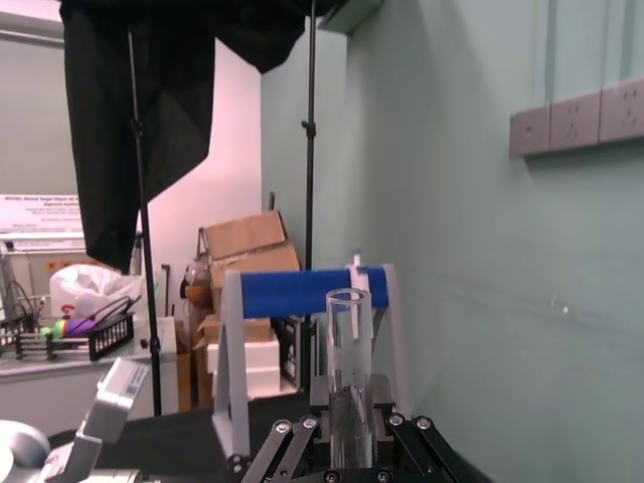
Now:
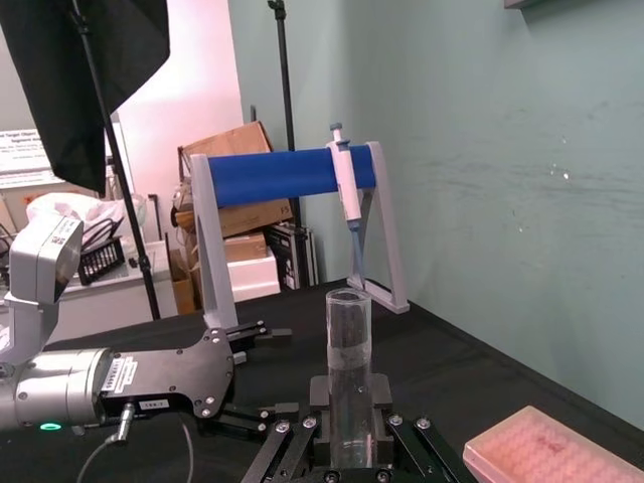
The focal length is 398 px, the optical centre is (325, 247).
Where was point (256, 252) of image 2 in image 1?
[260, 335]
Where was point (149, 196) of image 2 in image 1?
[162, 267]
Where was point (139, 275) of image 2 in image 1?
[147, 355]
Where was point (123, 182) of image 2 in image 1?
[148, 266]
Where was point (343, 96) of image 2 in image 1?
[359, 200]
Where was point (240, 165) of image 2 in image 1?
[268, 282]
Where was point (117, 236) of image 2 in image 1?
[130, 313]
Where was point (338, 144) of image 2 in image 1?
[357, 268]
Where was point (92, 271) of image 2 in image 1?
[101, 346]
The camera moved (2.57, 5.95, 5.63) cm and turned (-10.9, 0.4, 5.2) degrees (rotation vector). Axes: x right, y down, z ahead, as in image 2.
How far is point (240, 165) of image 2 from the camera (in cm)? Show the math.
In image 1: (268, 282)
Lens distortion: small
Corrected for the turn = (268, 282) rotated by (10.9, -0.4, -5.2) degrees = (265, 211)
Disparity in y = 211 − 165 = 46 px
Pixels from centre = 211 − 247 = -36 px
Depth = (focal length × move down − pixels from centre × move ahead) ÷ disparity = (398 × 5.95 − (-36) × 5.63) ÷ 46 = (2368.1 − (-202.68)) ÷ 46 = 2570.78 ÷ 46 = 55.9 cm
